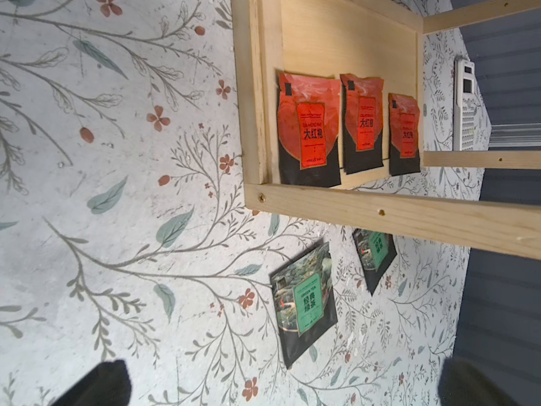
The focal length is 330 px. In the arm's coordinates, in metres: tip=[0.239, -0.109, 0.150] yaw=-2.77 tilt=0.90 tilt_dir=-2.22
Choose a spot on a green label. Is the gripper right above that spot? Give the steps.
Green label: pixel (308, 293)
Where the gripper would land: (102, 276)
Error right in the picture ~ 0.179 m
Error up in the picture ~ -0.054 m
Picture right, in the arm's axes = (cos(yaw), sin(yaw)) = (cos(-2.77), sin(-2.77)) = (-0.932, -0.363)
Picture up, in the arm's axes = (-sin(yaw), cos(yaw)) = (0.363, -0.932)
Move = error right * picture right + error up * picture up = 0.179 * (-0.932, -0.363) + (-0.054) * (0.363, -0.932) = (-0.186, -0.015) m
New position = tip + move = (0.239, -0.109) + (-0.186, -0.015) = (0.053, -0.124) m
Length of the move = sqrt((-0.186)**2 + (-0.015)**2) = 0.187 m
Lined up (within 0.02 m)? 0.187 >= 0.02, so no
